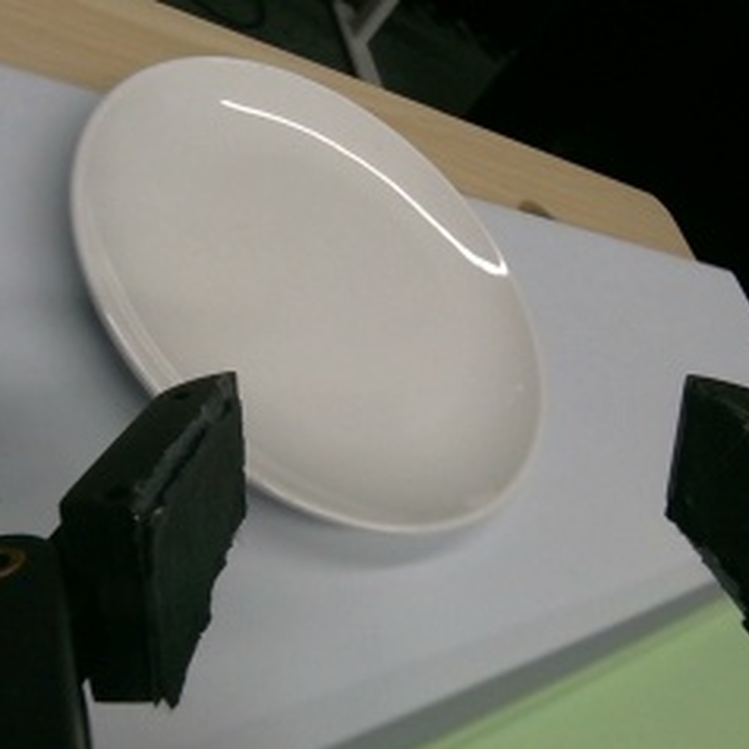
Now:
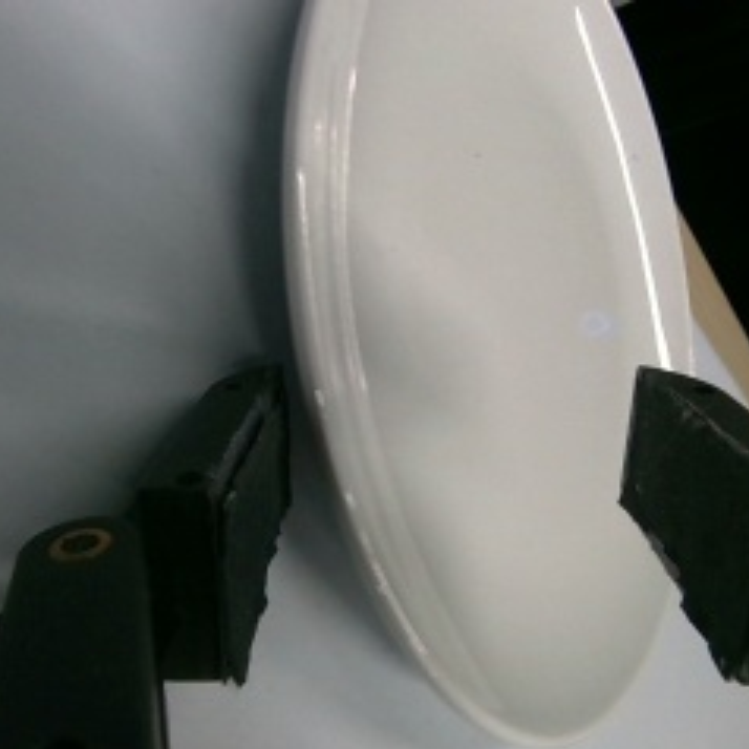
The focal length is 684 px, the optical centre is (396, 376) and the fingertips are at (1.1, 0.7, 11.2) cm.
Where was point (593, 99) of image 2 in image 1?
[302, 136]
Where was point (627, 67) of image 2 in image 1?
[319, 96]
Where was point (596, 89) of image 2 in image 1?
[297, 130]
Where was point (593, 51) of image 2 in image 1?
[268, 112]
